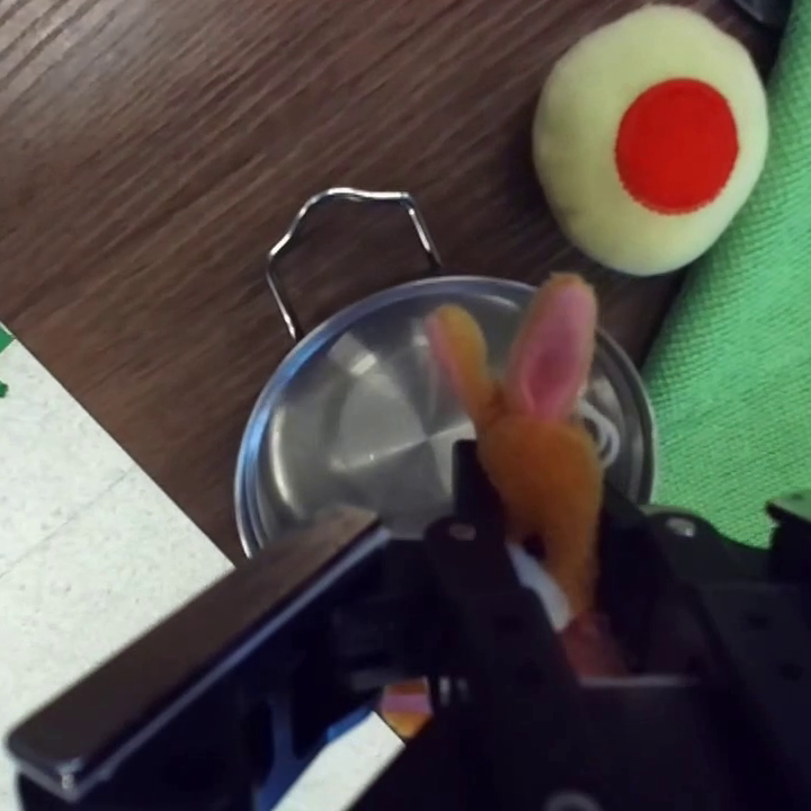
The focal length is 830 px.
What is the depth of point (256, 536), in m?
0.20
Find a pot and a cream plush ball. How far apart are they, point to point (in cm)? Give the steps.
Pot: pixel (342, 452), depth: about 21.0 cm
Cream plush ball: pixel (650, 141), depth: about 16.6 cm
Difference in the image plane: about 9.1 cm
Depth difference = 21.0 - 16.6 = 4.4 cm
Total distance = sqrt(difference in the image plane^2 + depth difference^2) = sqrt(9.1^2 + 4.4^2) = 10.1 cm
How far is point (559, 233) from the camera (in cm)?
20.5
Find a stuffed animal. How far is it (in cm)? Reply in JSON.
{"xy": [545, 479], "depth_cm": 14.7}
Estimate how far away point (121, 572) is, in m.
1.01
